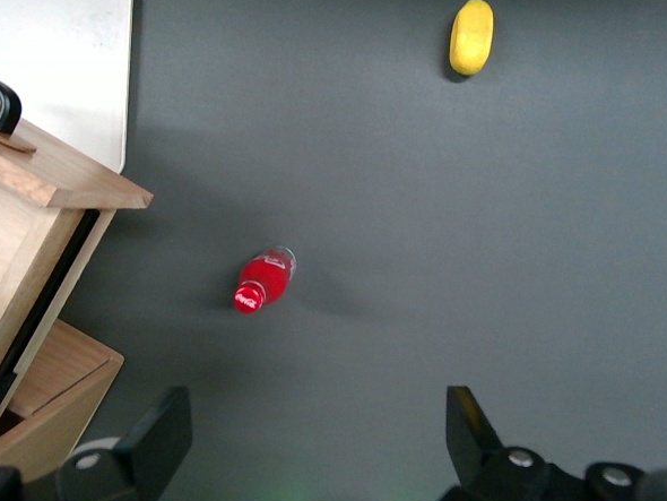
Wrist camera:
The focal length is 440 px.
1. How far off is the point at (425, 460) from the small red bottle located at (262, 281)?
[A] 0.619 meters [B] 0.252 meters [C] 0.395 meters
[C]
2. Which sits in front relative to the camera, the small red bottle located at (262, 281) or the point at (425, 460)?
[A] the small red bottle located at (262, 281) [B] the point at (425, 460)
[A]
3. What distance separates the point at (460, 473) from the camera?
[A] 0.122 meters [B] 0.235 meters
[A]
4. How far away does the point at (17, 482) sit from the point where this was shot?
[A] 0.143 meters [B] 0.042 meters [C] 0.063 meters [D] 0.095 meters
[D]
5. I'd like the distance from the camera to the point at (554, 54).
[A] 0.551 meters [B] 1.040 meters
[A]
